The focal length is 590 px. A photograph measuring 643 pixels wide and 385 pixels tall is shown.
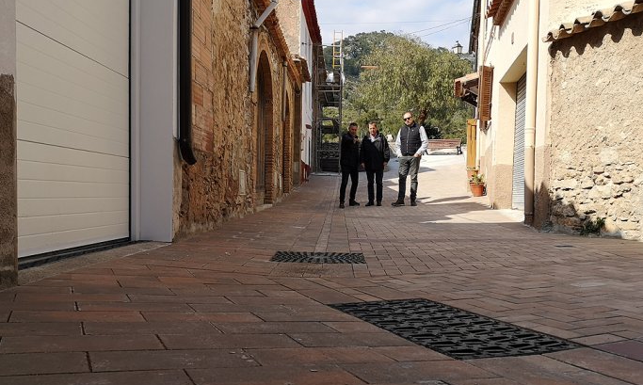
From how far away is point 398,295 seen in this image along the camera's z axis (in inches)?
154

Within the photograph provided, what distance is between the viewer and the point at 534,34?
861 cm

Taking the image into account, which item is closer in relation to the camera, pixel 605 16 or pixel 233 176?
pixel 605 16

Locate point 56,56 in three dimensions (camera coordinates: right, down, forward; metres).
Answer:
(-1.92, -0.99, 4.37)

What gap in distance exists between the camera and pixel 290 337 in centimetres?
268

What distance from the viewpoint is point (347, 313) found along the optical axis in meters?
3.28

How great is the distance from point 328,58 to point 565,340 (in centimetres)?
5310

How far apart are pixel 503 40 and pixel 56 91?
10.2 meters

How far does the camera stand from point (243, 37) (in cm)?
993

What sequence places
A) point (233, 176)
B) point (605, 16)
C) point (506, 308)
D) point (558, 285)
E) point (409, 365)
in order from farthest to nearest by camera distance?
point (233, 176), point (605, 16), point (558, 285), point (506, 308), point (409, 365)

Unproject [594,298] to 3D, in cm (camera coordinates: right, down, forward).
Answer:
(171, 67, 362)

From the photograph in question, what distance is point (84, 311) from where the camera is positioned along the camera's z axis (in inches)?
114

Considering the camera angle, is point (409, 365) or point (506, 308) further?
point (506, 308)

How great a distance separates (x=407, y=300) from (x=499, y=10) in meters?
10.0

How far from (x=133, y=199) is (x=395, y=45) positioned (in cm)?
3723

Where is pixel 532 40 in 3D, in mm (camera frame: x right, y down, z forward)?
(3147, -2277, 8609)

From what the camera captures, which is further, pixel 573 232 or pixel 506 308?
pixel 573 232

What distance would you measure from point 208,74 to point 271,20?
16.0ft

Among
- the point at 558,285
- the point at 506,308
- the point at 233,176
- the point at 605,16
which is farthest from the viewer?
the point at 233,176

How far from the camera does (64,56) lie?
448 cm

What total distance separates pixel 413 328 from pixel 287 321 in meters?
0.64

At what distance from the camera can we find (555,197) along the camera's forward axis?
7.84 metres

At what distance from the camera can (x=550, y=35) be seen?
25.7 ft
